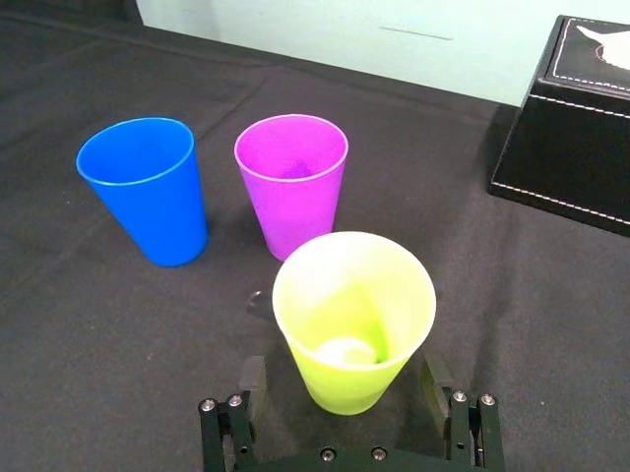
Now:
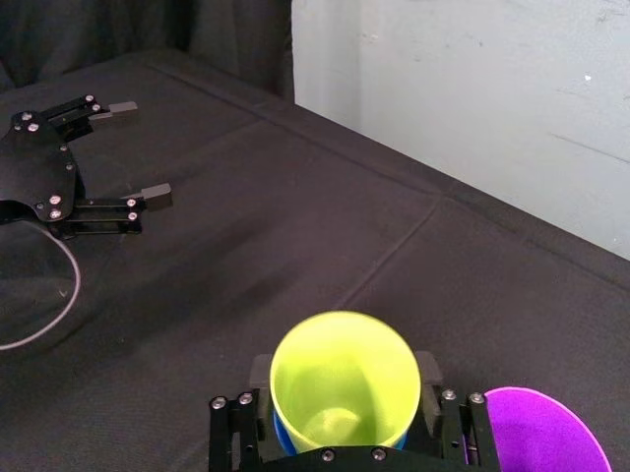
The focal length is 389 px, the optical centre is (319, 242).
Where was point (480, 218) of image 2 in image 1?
[307, 77]
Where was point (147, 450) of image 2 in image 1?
out of view
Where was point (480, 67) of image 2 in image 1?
out of view
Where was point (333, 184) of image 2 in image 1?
[173, 74]
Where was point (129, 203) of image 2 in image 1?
out of view
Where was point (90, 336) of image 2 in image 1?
out of view
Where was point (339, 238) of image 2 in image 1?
[179, 109]
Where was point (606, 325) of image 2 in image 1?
[406, 126]
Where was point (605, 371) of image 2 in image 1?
[403, 152]
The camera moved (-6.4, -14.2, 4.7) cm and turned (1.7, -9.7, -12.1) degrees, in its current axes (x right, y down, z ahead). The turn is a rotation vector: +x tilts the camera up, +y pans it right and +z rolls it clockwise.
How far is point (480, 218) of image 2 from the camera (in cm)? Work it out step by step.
In image 1: (307, 77)
Lens distortion: small
Without the rotation = (307, 77) rotated by (-1.7, 9.7, 12.1) degrees = (406, 96)
Disparity in y = 96 - 218 = -122 px
Pixels from centre = 96 - 242 = -146 px
Depth = (focal length * move down - pixels from centre * move ahead) / disparity = (389 * (-14.2) - (-146) * 4.7) / (-122) = (-5523.8 - (-686.2)) / (-122) = -4837.6 / (-122) = 39.7 cm
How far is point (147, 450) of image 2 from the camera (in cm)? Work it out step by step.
In image 1: out of view, so can't triangulate
Depth ≈ 24.4 cm
